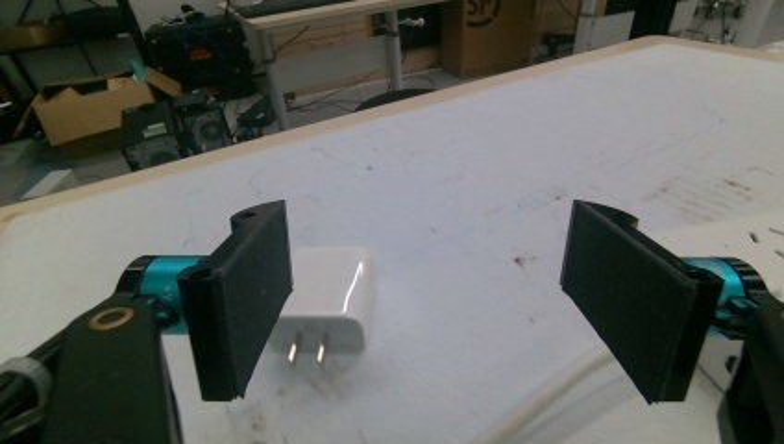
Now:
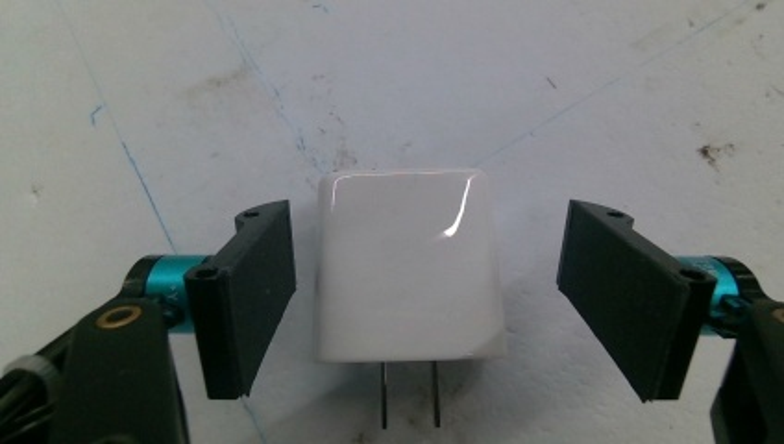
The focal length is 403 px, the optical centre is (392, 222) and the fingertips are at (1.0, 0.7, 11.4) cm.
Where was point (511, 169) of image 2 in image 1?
[403, 268]
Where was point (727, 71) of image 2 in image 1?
[536, 224]
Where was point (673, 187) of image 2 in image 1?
[497, 276]
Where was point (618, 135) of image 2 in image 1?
[468, 253]
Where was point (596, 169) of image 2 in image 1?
[452, 268]
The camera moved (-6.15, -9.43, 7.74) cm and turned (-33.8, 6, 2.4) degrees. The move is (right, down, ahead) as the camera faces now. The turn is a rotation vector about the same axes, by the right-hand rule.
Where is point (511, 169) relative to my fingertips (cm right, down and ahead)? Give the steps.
In image 1: (403, 268)
Lens distortion: small
Corrected for the turn = (403, 268) rotated by (33.8, -6, -2.4) degrees = (355, 14)
Parallax in x = 355 - 511 = -156 px
Pixels from centre = 355 - 392 = -37 px
Depth = (focal length × move right - pixels from centre × move ahead) / parallax = (403 × (-6.15) - (-37) × 7.74) / (-156) = (-2478.45 - (-286.38)) / (-156) = -2192.07 / (-156) = 14.1 cm
Right of the camera = (x - centre x) × depth / focal length = (511 - 392) × 14.1 / 403 = 4.2 cm
Down from the camera = (y - centre y) × depth / focal length = (169 - 222) × 14.1 / 403 = -1.9 cm
Offset = (right, down, depth) - fingertips = (4.2, -1.9, 14.1) - (1.0, 0.7, 11.4) = (3.2, -2.6, 2.7) cm
Between the fingers? no
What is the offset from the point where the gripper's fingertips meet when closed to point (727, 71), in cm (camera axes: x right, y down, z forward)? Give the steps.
In image 1: (536, 224)
Lens distortion: small
Corrected for the turn = (536, 224) rotated by (33.8, -6, -2.4) degrees = (507, -47)
Parallax in x = 507 - 727 = -220 px
Pixels from centre = 507 - 392 = 115 px
Depth = (focal length × move right - pixels from centre × move ahead) / parallax = (403 × (-6.15) - 115 × 7.74) / (-220) = (-2478.45 - 890.1) / (-220) = -3368.55 / (-220) = 15.3 cm
Right of the camera ≈ 12.9 cm
Down from the camera ≈ -5.8 cm
Offset = (right, down, depth) - fingertips = (12.9, -5.8, 15.3) - (1.0, 0.7, 11.4) = (11.9, -6.5, 3.9) cm
Between the fingers? no
